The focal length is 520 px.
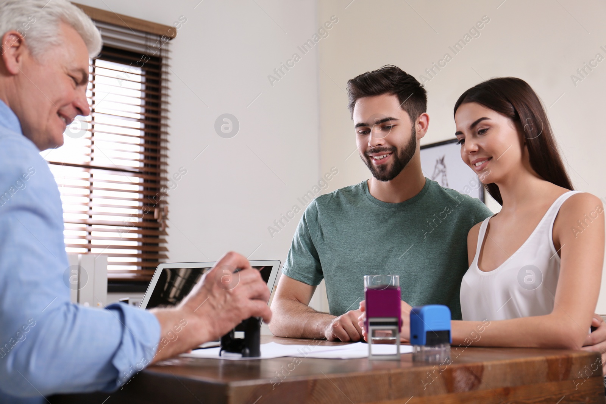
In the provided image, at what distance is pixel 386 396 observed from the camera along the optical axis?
0.69 m

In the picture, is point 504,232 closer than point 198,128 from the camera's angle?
Yes

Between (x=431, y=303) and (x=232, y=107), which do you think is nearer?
(x=431, y=303)

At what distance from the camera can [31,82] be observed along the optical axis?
0.85 metres

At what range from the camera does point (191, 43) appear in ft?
11.6

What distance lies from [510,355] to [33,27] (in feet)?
3.13

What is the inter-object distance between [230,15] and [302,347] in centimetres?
318

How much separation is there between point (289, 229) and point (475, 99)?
2425 millimetres

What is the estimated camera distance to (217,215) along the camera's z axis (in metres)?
3.49

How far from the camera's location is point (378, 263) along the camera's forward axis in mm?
1740

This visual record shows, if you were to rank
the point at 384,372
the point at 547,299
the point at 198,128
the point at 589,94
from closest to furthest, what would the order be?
the point at 384,372 < the point at 547,299 < the point at 589,94 < the point at 198,128

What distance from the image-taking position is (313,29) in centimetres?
416

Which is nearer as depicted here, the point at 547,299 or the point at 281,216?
the point at 547,299

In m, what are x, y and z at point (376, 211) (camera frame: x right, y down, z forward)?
(0.25, 0.03, 1.82)

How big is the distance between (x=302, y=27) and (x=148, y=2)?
1.21 meters

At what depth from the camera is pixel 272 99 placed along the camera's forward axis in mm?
3834

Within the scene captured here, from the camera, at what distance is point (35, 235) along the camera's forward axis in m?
0.67

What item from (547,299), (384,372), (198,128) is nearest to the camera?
(384,372)

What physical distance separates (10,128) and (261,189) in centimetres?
289

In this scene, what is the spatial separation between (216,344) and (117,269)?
7.41ft

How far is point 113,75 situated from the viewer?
3270 mm

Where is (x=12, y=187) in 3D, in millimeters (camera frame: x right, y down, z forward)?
(-379, -18, 684)

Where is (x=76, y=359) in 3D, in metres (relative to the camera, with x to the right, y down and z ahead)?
(-0.28, 0.19, 0.65)
